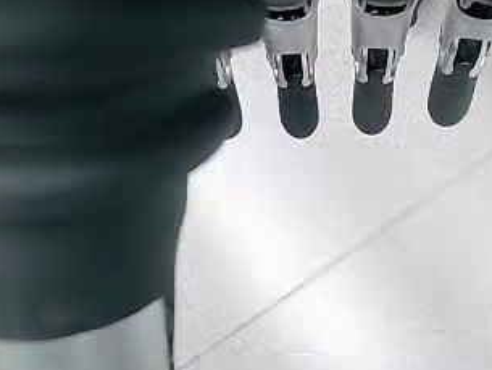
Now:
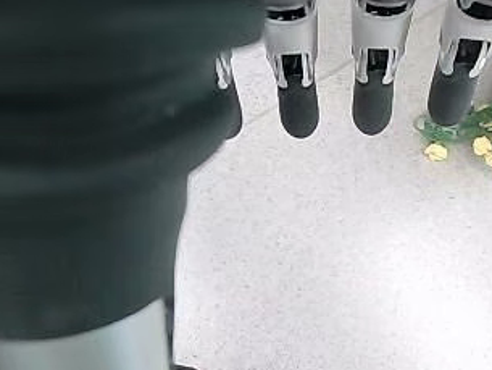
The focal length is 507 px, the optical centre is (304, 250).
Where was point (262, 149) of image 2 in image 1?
[476, 198]
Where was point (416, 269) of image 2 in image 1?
out of view
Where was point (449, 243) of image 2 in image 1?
out of view
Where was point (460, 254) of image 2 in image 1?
out of view
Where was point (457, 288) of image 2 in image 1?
out of view
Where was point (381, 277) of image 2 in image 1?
out of view
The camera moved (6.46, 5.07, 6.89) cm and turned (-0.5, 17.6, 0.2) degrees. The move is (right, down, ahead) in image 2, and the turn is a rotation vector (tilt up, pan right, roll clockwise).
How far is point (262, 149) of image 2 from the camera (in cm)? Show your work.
Match in image 1: (476, 198)
Lens distortion: small
Without the rotation = (476, 198) rotated by (0.5, -17.6, -0.2) degrees = (314, 196)
Parallax in x = 314 - 262 = 52 px
Pixels from centre = 314 - 304 = 10 px
Depth = (focal length * move right - pixels from centre * move ahead) / parallax = (507 * 6.46 - 10 * 6.89) / 52 = (3275.22 - 68.9) / 52 = 3206.32 / 52 = 61.7 cm
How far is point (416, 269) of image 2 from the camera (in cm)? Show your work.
Match in image 1: out of view, so can't triangulate
Estimated depth: about 61.9 cm
